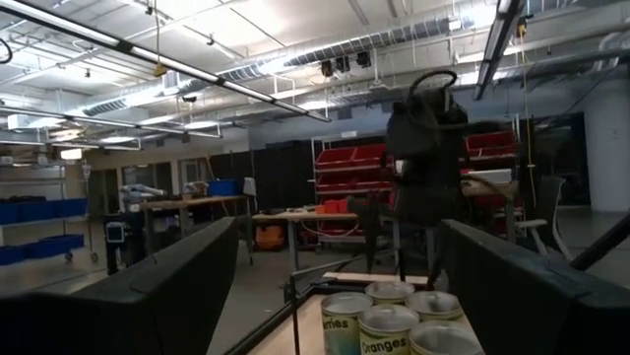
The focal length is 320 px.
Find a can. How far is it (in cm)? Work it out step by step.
Pixel: (388, 320)
Endpoints: (360, 329), (409, 329)
Size in the image = 409 - 360 = 49 px
True size ≈ 5.1 cm
Depth = focal length · true size / size in the image = 320 · 5.1 / 49 = 33.3 cm
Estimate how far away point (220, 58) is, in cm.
419.3
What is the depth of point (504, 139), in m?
3.823
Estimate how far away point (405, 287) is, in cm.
43.1
